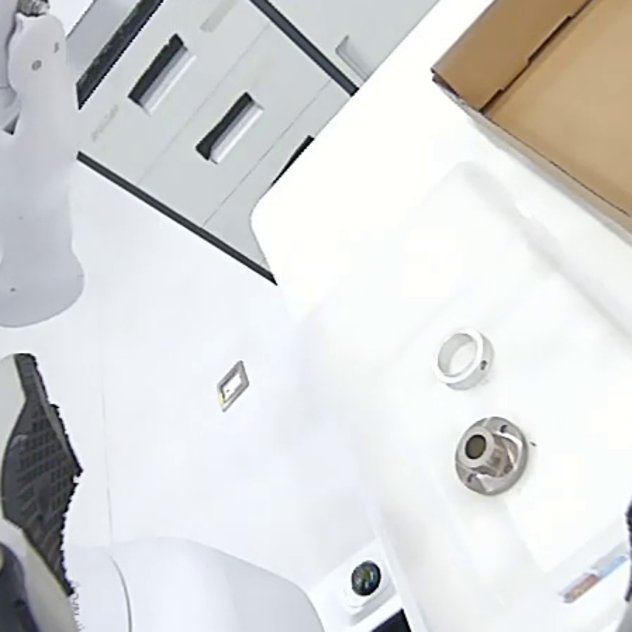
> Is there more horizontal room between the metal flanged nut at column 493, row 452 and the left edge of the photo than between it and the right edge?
Yes.
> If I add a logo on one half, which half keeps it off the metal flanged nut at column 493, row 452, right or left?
Left.
